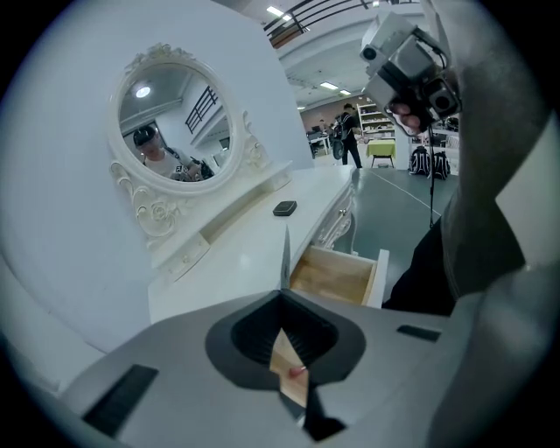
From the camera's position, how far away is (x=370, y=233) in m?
1.05

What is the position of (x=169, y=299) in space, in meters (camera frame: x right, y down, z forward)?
(-0.322, 0.223, 0.292)

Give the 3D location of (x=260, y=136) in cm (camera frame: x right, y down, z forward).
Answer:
(-9.9, -47.4, 63.2)

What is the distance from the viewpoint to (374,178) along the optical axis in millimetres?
1735

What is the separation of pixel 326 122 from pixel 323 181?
194.43 inches

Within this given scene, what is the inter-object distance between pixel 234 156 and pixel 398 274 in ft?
4.04

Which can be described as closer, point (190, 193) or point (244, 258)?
point (244, 258)

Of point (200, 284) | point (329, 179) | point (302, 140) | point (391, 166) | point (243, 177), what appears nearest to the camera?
point (200, 284)

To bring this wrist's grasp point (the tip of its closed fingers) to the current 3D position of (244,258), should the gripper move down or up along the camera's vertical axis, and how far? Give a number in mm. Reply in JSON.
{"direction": "down", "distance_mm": 37}

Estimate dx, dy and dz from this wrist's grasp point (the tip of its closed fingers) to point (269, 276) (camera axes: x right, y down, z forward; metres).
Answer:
(-0.028, 0.057, 0.154)

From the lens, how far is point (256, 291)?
0.25 meters

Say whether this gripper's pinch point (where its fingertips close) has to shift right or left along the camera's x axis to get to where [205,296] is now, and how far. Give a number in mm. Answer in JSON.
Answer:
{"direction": "left", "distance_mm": 186}

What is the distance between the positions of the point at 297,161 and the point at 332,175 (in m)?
0.42

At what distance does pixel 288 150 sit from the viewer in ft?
2.68

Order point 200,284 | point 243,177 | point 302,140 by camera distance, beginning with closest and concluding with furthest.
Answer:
1. point 200,284
2. point 243,177
3. point 302,140

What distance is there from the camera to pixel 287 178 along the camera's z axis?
653 mm

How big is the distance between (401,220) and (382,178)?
0.99 metres

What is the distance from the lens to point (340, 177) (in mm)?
517

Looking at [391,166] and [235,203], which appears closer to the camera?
[235,203]

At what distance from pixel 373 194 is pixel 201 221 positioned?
1817mm

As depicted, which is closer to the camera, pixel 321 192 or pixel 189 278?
pixel 189 278

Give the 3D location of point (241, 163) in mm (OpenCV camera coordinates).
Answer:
(-174, -288, 582)

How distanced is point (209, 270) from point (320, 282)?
0.32 metres

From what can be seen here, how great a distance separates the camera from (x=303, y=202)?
17.77 inches

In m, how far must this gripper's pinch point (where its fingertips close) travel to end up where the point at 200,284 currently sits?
0.31

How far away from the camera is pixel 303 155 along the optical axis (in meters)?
0.95

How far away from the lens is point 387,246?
2.929 ft
